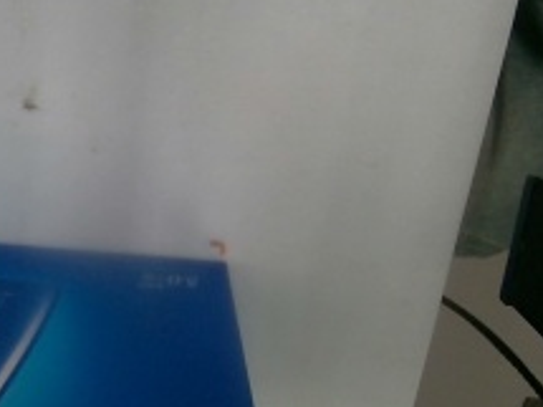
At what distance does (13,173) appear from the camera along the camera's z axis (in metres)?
0.289

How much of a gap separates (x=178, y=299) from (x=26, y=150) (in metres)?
0.117

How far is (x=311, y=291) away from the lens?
0.351m

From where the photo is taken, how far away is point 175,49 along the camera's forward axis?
0.925 feet

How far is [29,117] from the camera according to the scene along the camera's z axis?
28.0 cm

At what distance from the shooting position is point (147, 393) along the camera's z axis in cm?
21.5

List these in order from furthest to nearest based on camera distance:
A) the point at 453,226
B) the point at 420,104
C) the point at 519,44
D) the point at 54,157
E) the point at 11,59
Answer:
the point at 519,44 → the point at 453,226 → the point at 420,104 → the point at 54,157 → the point at 11,59

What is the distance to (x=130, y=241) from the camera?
31.7 centimetres

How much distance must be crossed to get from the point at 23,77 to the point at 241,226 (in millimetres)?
148

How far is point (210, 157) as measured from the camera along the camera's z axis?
307mm

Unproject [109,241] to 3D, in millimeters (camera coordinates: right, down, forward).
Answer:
(-95, 23, 315)

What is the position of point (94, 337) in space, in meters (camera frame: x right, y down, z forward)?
(-0.080, 0.061, 0.241)

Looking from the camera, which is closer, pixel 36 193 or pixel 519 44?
pixel 36 193

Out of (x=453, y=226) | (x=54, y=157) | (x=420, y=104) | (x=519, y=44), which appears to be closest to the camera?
(x=54, y=157)

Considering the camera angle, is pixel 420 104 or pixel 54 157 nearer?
pixel 54 157

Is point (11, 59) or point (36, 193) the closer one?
point (11, 59)

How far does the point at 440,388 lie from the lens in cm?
125.7

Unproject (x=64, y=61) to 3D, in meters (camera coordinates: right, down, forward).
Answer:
(-0.109, -0.075, 0.273)

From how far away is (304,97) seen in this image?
11.98 inches

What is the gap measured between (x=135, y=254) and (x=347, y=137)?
0.458 ft

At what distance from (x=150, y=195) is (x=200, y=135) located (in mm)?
46

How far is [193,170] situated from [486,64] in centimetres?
17.0

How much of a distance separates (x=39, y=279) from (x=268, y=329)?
14.8cm
